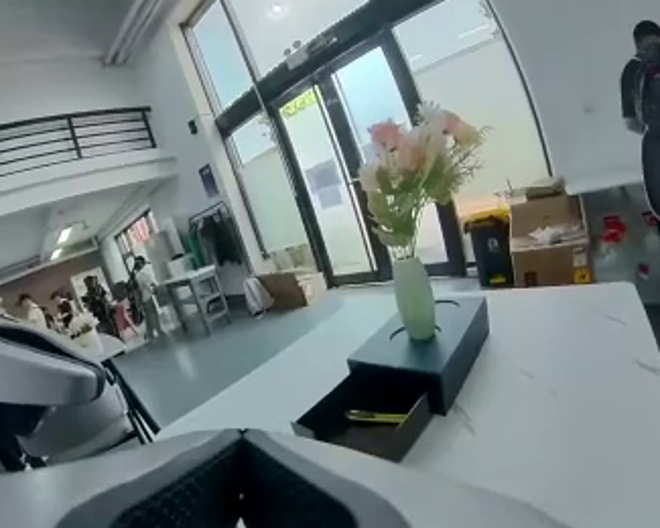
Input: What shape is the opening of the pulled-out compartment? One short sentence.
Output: It's rectangular.
Input: what depth is the drawer at 368,421 at
Output: 1.3 ft.
Input: whats closer to the camera the spot at pixel 498,372 or the spot at pixel 354,258
Output: The spot at pixel 498,372.
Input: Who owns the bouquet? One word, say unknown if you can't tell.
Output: Unknown
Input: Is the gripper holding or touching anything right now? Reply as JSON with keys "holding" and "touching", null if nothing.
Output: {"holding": null, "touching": null}
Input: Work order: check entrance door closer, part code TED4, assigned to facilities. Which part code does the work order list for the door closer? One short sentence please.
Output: The part code listed is TED4.
Input: How far is the spot at pixel 354,258 to the spot at pixel 137,198?
Output: 12.9 ft.
Input: What is the depth value of the spot at pixel 502,303?
Output: 2.1 ft.
